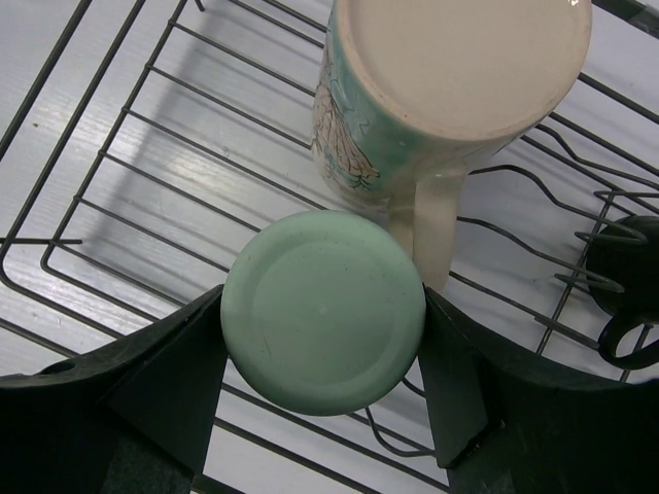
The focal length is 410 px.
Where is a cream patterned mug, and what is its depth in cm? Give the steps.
Position in the image: (430, 82)
Endpoints: (328, 27), (509, 142)
Span in the image = sqrt((509 - 328)^2 + (142 - 27)^2) = 214 px
True span: about 6.2 cm
Depth = focal length * true span / span in the image = 410 * 6.2 / 214 = 11.9 cm
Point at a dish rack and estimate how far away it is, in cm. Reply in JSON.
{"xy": [202, 160], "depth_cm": 26.7}
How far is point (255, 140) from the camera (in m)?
0.27
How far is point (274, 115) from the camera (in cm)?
27.1
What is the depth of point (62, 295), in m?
0.26
